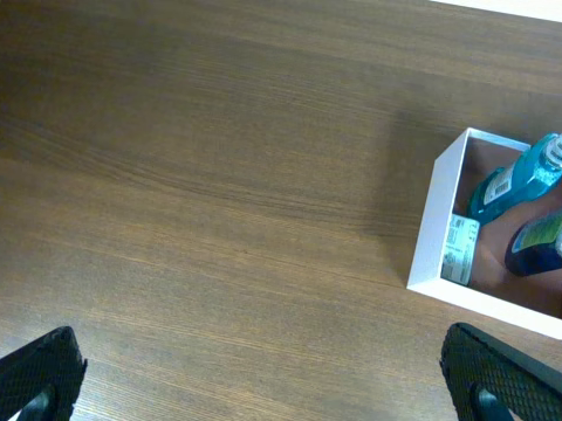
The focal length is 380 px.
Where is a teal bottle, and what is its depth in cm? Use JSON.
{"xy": [516, 185], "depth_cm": 41.1}
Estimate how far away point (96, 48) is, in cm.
59.9
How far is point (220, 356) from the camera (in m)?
0.457
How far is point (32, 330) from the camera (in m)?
0.466
